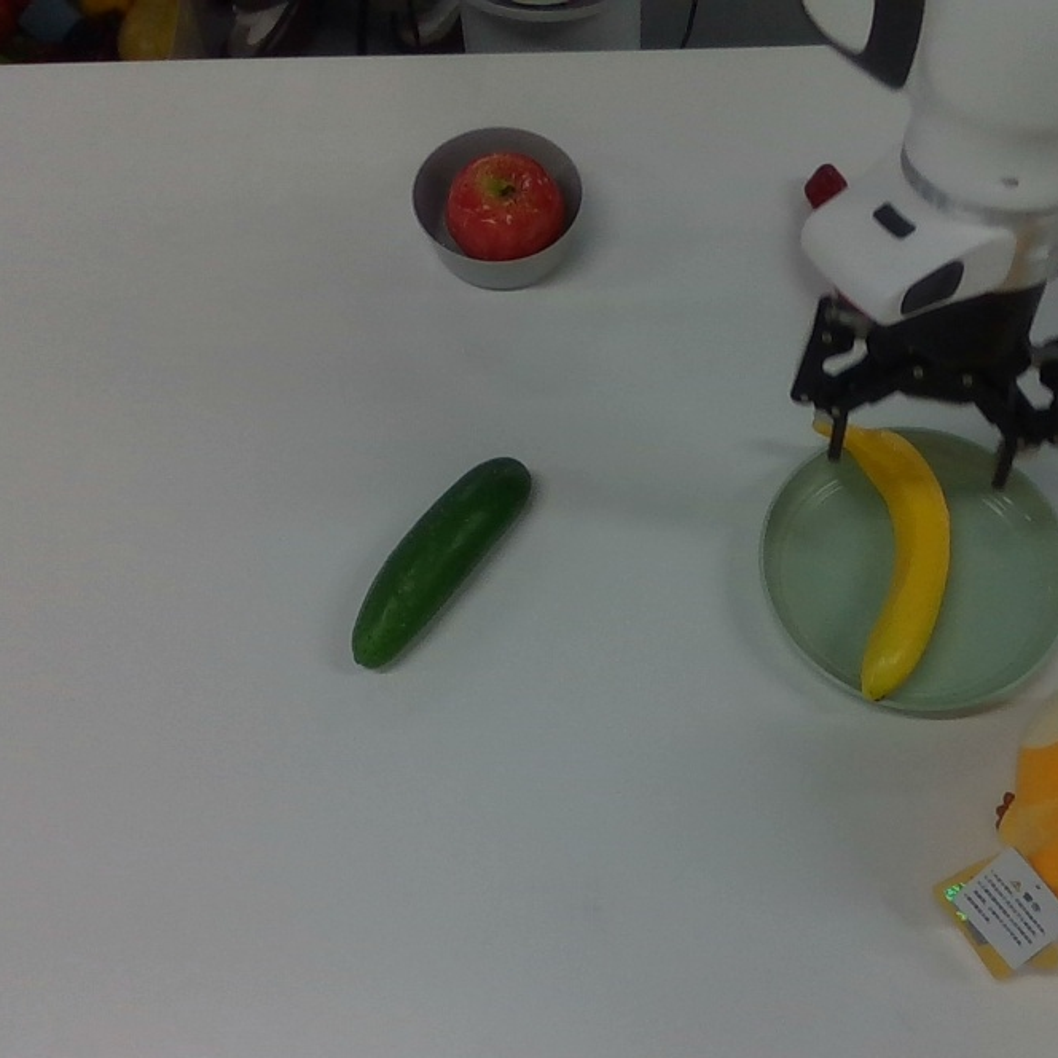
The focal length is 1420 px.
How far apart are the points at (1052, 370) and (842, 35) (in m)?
0.21
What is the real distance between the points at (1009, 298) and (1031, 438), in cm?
11.8
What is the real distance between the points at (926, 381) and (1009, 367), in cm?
4.2
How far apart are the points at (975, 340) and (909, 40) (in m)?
0.15
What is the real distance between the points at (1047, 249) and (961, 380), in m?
0.10
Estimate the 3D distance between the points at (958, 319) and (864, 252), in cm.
7.5
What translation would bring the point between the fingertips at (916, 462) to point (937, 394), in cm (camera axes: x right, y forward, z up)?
0.0, -6.0, 3.2
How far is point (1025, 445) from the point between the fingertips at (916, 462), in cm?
6.8
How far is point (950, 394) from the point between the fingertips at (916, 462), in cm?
7.0
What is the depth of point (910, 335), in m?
0.70
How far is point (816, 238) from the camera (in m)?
0.64
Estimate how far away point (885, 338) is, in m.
0.73
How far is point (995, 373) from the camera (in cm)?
73.1
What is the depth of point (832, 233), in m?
0.63
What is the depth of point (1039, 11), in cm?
54.0
